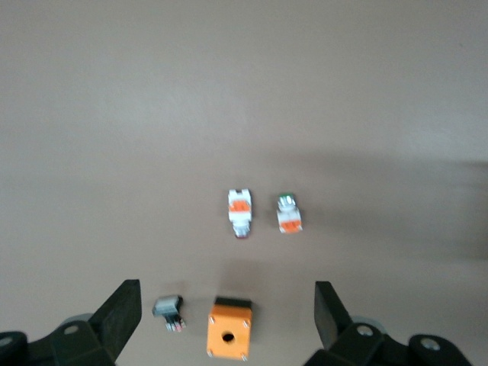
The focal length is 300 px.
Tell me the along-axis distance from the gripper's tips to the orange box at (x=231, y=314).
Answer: 333 mm
